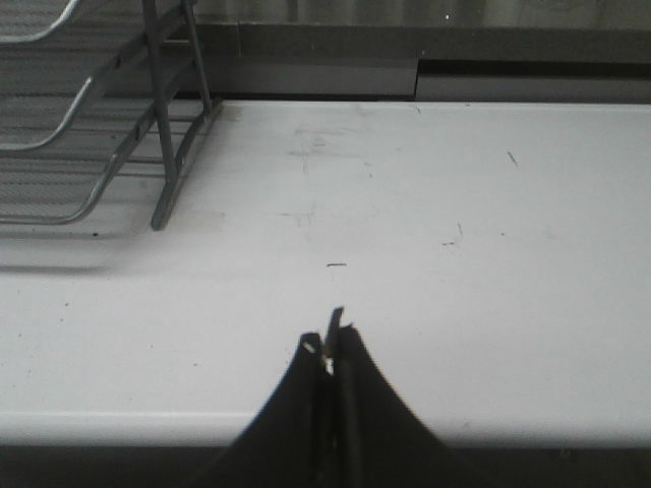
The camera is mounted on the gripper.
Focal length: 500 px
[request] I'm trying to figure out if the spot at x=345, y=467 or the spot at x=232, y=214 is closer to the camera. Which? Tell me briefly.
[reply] It's the spot at x=345, y=467.
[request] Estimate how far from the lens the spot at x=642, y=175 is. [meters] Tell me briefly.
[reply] Roughly 0.514 m.
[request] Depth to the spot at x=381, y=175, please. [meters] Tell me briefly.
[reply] Roughly 0.507 m.
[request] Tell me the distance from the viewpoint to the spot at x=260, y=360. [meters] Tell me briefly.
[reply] The depth is 0.309 m.
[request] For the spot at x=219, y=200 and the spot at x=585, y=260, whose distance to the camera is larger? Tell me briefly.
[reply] That's the spot at x=219, y=200.
